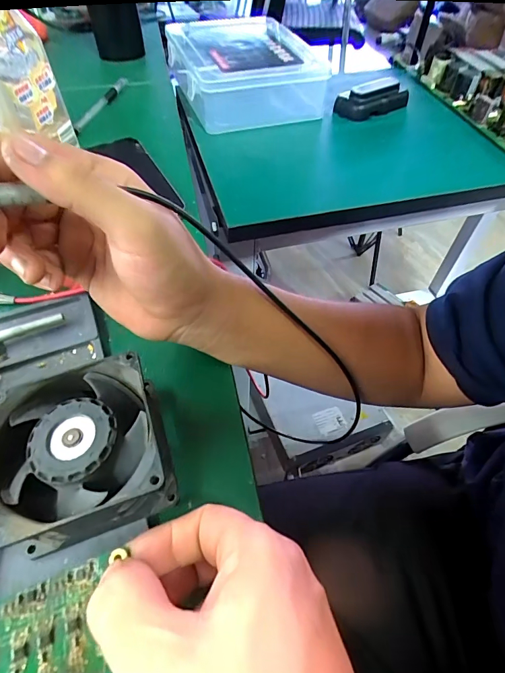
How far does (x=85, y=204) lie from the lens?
0.521 feet

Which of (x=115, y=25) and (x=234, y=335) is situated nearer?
(x=234, y=335)

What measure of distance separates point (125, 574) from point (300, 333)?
0.17 m

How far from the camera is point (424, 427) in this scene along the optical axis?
0.45 meters

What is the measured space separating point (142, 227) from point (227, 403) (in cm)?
12.2

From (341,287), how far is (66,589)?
1.38 m

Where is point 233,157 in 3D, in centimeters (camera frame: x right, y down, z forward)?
(-2.3, -22.7, 48.2)

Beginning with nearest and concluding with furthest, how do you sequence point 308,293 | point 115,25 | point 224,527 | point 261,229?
1. point 224,527
2. point 261,229
3. point 115,25
4. point 308,293

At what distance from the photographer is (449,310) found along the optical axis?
0.30 m

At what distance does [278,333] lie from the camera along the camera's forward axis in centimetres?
24.4

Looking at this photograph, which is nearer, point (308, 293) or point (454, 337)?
point (454, 337)

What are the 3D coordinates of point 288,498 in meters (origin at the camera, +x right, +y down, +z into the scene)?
(0.041, 0.183, 0.430)

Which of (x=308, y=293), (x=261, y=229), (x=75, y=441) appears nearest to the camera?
(x=75, y=441)

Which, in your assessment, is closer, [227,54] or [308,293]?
[227,54]

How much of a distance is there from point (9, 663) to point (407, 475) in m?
0.40

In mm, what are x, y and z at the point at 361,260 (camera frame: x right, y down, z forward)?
(390, -272, 1358)

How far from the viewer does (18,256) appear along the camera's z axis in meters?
0.18

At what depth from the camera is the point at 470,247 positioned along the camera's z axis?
3.286 feet

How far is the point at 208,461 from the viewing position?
223mm

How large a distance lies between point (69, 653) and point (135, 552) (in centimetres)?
3.8

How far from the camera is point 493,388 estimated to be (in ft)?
0.94

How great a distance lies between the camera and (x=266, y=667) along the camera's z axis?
9.8cm

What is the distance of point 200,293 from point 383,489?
337 millimetres
